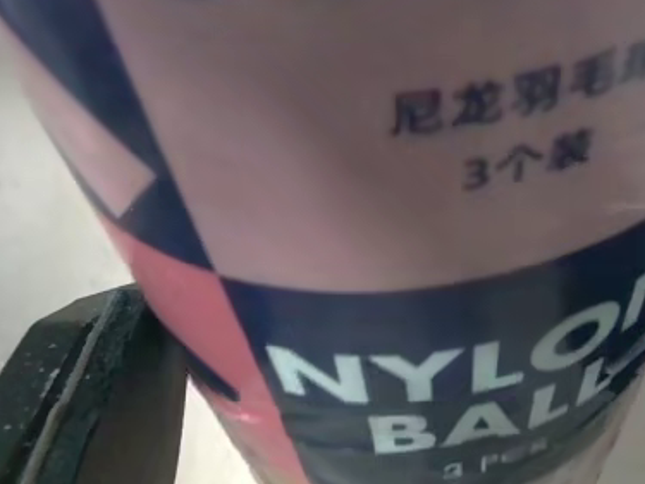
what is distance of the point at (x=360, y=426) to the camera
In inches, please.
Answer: 2.4
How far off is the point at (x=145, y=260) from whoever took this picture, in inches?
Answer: 2.3
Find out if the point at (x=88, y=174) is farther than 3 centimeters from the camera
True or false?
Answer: True
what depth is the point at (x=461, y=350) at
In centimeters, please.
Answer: 5.5
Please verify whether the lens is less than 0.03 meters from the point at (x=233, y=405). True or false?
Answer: False
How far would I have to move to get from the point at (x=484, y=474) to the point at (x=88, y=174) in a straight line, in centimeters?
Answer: 4.6
